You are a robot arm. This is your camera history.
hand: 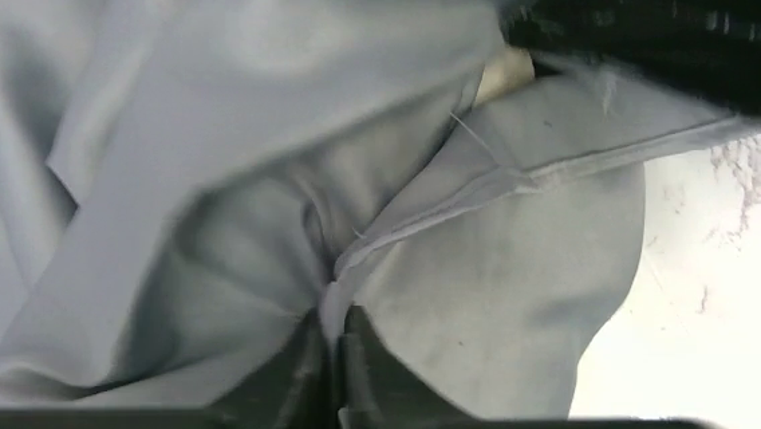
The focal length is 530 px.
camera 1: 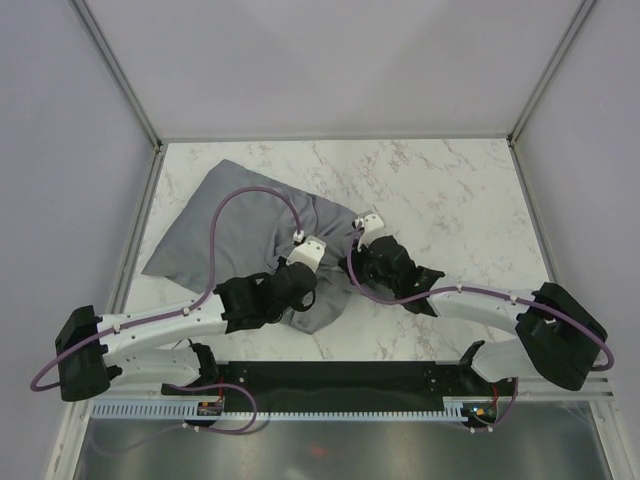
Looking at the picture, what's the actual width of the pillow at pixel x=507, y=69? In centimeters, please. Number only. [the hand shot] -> 1.2
